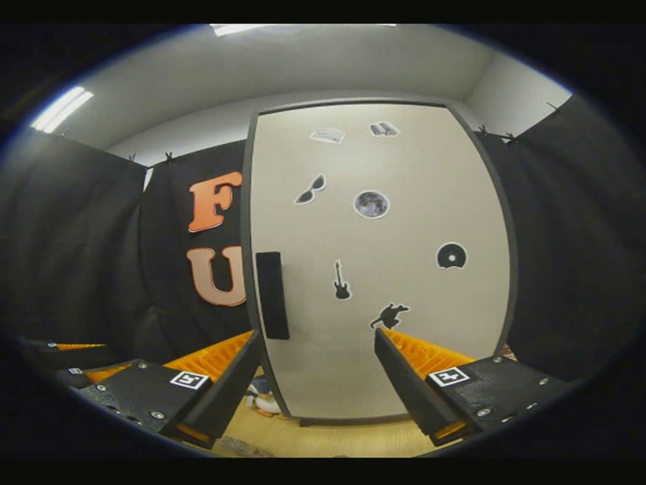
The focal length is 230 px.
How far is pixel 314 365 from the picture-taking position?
0.948 feet

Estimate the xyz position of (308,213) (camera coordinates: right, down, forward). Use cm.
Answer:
(-2.1, -4.9, 32.5)

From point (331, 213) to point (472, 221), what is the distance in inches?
8.56

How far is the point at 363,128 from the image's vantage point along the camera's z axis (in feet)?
1.128

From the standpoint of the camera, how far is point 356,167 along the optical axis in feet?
1.082

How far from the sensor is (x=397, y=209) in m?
0.308

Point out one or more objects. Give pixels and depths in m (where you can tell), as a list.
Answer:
- small plush penguin (263, 400)
- black vertical handle (273, 296): 0.299 m

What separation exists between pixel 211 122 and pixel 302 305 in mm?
2072

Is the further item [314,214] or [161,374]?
[314,214]

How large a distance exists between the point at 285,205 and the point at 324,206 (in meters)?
0.058

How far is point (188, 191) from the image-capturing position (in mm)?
957

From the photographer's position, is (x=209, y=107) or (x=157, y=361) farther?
(x=209, y=107)

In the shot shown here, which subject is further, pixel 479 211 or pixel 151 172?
pixel 151 172

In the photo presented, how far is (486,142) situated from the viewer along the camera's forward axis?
3.151 ft

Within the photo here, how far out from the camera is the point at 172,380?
63mm

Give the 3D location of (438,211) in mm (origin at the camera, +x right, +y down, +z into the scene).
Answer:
(170, -52, 298)

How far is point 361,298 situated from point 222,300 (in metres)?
0.792

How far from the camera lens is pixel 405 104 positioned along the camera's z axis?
0.343 meters
